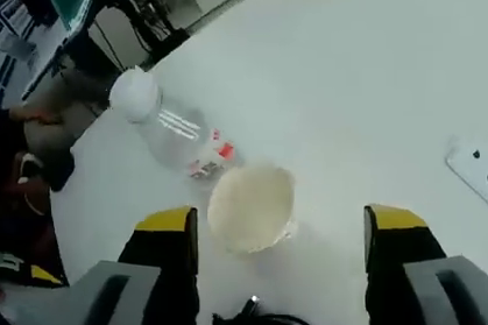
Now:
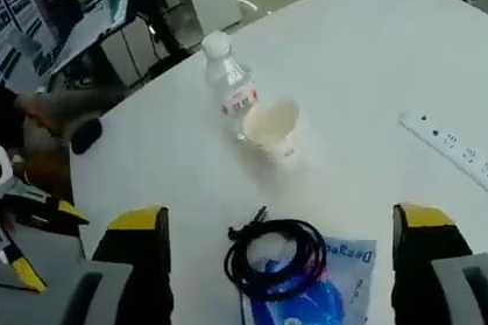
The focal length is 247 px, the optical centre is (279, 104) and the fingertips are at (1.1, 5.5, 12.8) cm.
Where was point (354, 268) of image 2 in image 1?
out of view
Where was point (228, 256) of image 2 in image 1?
out of view
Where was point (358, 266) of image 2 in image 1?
out of view
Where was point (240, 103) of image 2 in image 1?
[201, 171]
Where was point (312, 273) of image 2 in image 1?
out of view
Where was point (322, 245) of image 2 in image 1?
out of view
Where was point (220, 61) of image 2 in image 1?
[151, 120]
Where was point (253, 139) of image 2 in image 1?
[224, 240]
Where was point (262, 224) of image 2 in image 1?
[252, 318]
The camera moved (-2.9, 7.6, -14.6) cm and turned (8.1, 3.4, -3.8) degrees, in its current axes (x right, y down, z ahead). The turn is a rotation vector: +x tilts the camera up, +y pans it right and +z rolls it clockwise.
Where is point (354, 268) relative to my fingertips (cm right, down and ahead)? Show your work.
In image 1: out of view, so can't triangulate
Depth ~ 22.4 cm
Right of the camera ~ 8.5 cm
Down from the camera ~ 18.6 cm
From the fingertips = (right, down, depth) - fingertips = (8.5, 18.6, 22.4) - (1.1, 5.5, 12.8) = (7.4, 13.1, 9.6) cm
Between the fingers? no
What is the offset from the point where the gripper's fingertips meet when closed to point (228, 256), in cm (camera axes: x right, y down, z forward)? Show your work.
In image 1: out of view, so can't triangulate
Depth ~ 26.6 cm
Right of the camera ~ -6.5 cm
Down from the camera ~ 19.5 cm
From the fingertips = (right, down, depth) - fingertips = (-6.5, 19.5, 26.6) - (1.1, 5.5, 12.8) = (-7.6, 14.0, 13.8) cm
Between the fingers? no
